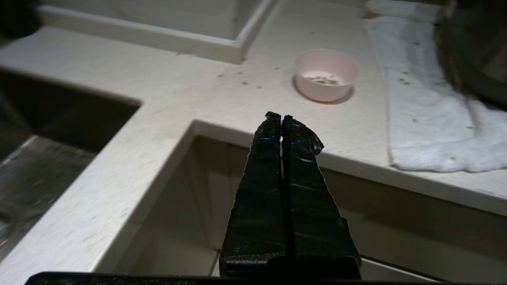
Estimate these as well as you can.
Operator: Could a parallel gripper set to 3 in close around the small pink bowl?
Robot: No
Operator: Estimate the camera's range to the small pink bowl.
Robot: 20.5 in
